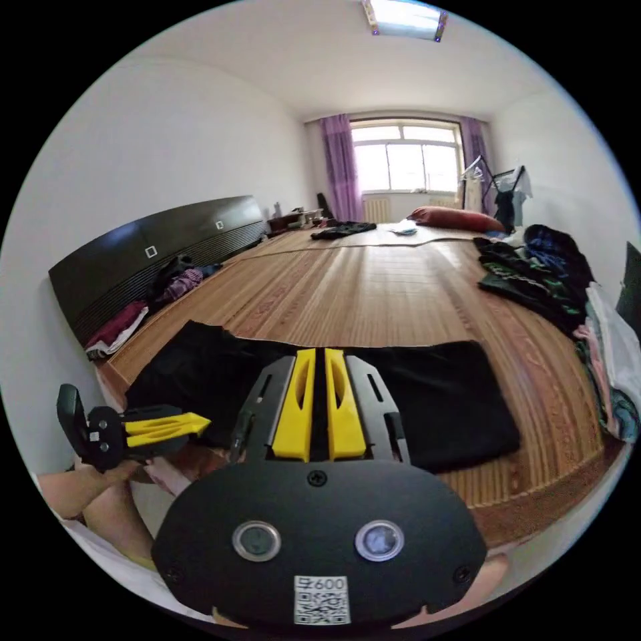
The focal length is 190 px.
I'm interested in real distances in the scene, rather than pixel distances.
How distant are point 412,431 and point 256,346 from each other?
0.311 m

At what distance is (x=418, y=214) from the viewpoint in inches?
51.81

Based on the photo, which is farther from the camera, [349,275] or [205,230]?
[205,230]

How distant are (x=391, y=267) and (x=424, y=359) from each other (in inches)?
20.09

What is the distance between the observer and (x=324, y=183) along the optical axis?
3.602 m

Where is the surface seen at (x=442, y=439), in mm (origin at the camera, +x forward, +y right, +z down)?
(201, 172, 152)

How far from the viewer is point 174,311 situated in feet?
2.422

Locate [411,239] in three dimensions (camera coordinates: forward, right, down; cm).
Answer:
(100.0, 57.7, -54.7)

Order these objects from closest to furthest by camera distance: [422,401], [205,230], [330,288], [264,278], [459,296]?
1. [422,401]
2. [459,296]
3. [330,288]
4. [264,278]
5. [205,230]

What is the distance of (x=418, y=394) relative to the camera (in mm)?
264

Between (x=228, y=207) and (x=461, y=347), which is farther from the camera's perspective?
(x=228, y=207)

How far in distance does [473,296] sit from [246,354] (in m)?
0.597

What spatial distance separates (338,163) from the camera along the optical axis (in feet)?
10.562

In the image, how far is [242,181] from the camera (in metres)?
1.759

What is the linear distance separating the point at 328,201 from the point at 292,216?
2.227 meters

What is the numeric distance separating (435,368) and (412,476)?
30.5 cm

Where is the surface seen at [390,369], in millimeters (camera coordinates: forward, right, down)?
(310, 128, 71)

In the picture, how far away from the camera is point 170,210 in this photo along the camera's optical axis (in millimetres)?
1067

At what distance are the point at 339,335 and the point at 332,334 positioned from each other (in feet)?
0.062

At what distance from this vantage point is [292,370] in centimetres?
9.4

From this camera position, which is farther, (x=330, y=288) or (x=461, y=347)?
(x=330, y=288)

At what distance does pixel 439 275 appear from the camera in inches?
22.83

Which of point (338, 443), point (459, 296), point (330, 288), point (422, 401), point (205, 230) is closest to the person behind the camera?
point (338, 443)
